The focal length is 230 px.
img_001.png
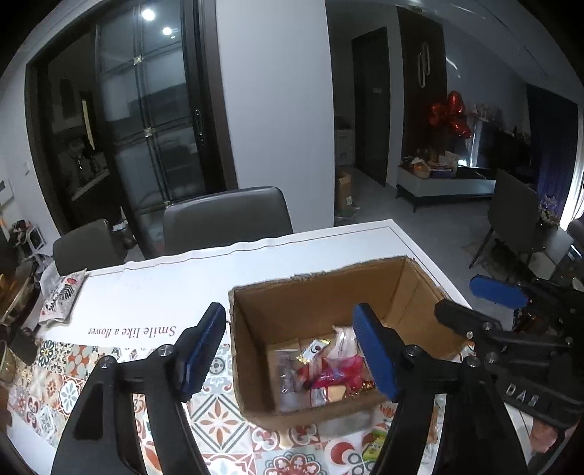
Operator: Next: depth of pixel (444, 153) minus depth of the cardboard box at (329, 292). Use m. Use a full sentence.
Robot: With the cardboard box at (329, 292) set to zero depth, pixel (444, 153) sits at 1.66 m.
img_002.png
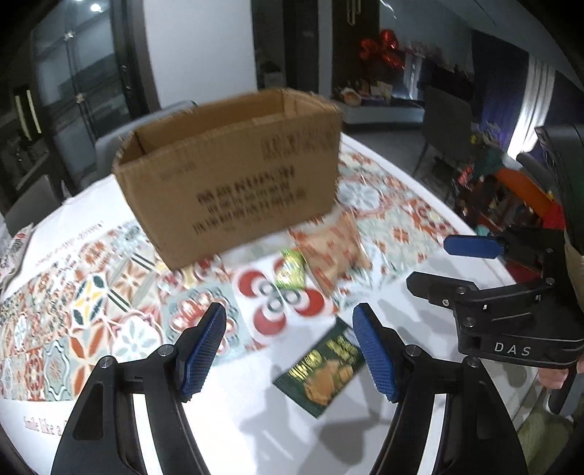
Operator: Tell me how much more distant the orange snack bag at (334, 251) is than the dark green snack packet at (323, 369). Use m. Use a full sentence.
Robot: The front-to-back separation from the dark green snack packet at (323, 369) back to the orange snack bag at (334, 251) is 0.05 m.
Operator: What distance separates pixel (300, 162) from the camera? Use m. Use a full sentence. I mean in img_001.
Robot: Pixel (300, 162) has a depth from the camera of 1.24 m.
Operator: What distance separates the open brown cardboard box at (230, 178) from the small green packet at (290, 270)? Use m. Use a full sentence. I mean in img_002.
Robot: The 3D distance between the open brown cardboard box at (230, 178) and the small green packet at (290, 270) comes to 0.11 m.
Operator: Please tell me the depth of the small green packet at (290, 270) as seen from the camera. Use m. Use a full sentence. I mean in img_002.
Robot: The small green packet at (290, 270) appears at a camera distance of 0.24 m.
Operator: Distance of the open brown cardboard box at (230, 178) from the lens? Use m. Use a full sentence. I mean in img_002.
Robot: As far as I can tell, the open brown cardboard box at (230, 178) is 0.20 m from the camera.
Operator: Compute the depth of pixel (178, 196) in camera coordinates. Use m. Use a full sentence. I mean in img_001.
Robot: The distance from the camera to pixel (178, 196) is 1.32 m.
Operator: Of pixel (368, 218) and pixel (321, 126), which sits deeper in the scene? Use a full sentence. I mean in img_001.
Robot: Of pixel (368, 218) and pixel (321, 126), the camera is farther from pixel (368, 218).
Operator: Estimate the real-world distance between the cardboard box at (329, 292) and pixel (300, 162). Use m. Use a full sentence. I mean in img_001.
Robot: The cardboard box at (329, 292) and pixel (300, 162) are 1.12 m apart.
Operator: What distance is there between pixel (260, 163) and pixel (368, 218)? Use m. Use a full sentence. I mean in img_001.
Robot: The segment joining pixel (260, 163) and pixel (368, 218) has a length of 1.26 m.
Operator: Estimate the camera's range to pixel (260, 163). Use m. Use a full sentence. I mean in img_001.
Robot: Seen from the camera, pixel (260, 163) lies at a depth of 1.20 m.
